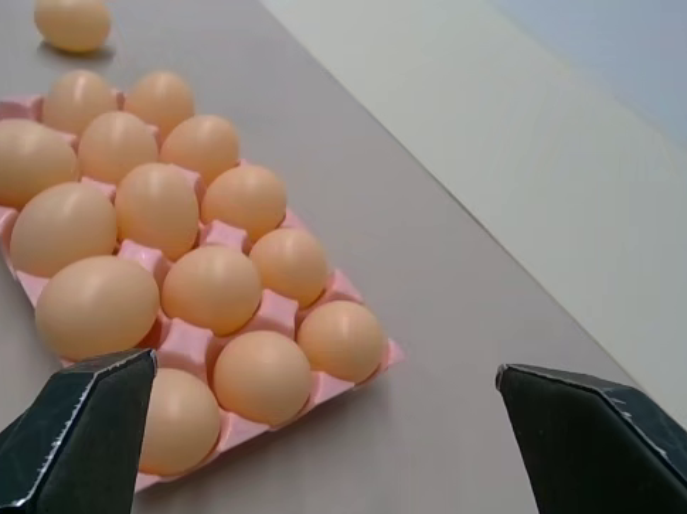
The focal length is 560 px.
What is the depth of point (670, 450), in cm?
6.4
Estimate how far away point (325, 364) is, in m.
0.237
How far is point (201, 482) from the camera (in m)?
0.220
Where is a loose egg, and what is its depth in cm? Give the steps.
Pixel: (72, 21)
Opposite edges: (38, 28), (109, 28)
Size in pixels = 109 - 38 = 71 px
Physical size ≈ 4.9 cm
Depth = focal length × physical size / size in pixels = 560 × 4.9 / 71 = 38.6 cm
